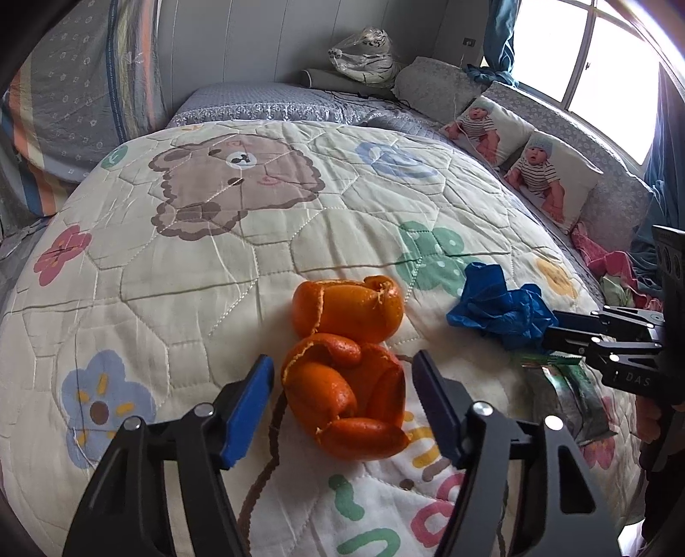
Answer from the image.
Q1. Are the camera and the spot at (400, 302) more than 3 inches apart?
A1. yes

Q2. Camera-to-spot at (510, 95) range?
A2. about 37.7 inches

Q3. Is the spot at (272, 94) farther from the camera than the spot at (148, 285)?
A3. yes

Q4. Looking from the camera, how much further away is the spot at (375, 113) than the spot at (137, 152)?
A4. about 33.9 inches

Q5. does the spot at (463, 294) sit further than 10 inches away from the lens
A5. no

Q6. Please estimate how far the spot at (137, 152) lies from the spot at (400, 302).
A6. about 16.7 inches

